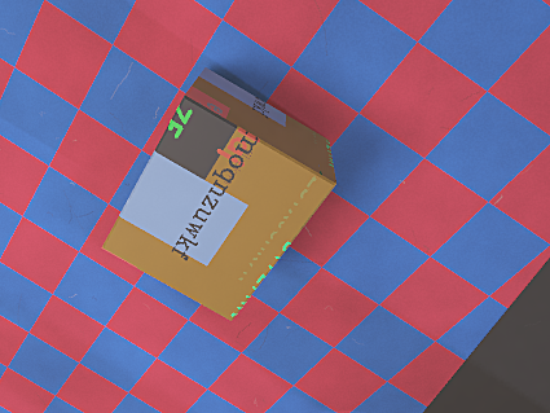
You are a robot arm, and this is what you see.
<question>Which of the box at x=223, y=196 or the spot at x=131, y=114 is the shorter distance from the camera?
(1) the spot at x=131, y=114
(2) the box at x=223, y=196</question>
<answer>2</answer>
<question>Which of the spot at x=197, y=136 or the spot at x=131, y=80 is the shorter distance from the camera?
(1) the spot at x=197, y=136
(2) the spot at x=131, y=80</question>
<answer>1</answer>
<question>Which of the spot at x=478, y=240 or the spot at x=457, y=29 is the shorter distance from the camera?
(1) the spot at x=457, y=29
(2) the spot at x=478, y=240</question>
<answer>1</answer>
<question>What is the direct line distance between the spot at x=478, y=240 and the box at x=223, y=196?
(1) 490 millimeters
(2) 243 millimeters
(3) 60 millimeters
(4) 121 millimeters</question>
<answer>4</answer>
<question>Between the spot at x=197, y=136 and the spot at x=131, y=80, how far is it?
(1) 106 millimeters
(2) 183 millimeters
(3) 35 millimeters
(4) 61 millimeters</question>
<answer>4</answer>
<question>Give me the range from the camera to the spot at x=269, y=140.
(1) 392 millimeters
(2) 1697 millimeters
(3) 188 millimeters
(4) 815 millimeters</question>
<answer>3</answer>
<question>Range to the spot at x=111, y=17?
(1) 151 millimeters
(2) 213 millimeters
(3) 107 millimeters</question>
<answer>2</answer>
